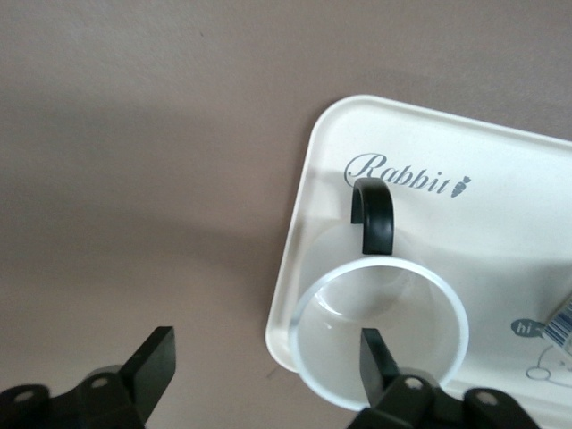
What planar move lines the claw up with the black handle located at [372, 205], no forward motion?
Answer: 5.4 centimeters right and 6.7 centimeters up.
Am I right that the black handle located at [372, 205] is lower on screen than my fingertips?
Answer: No.
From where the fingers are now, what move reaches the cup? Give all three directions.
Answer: It needs 6.8 centimeters right, 0.7 centimeters up and 10.2 centimeters forward.
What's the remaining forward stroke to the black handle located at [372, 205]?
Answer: About 2.3 centimeters.
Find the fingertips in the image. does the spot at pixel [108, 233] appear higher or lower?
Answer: The spot at pixel [108, 233] is higher in the image.
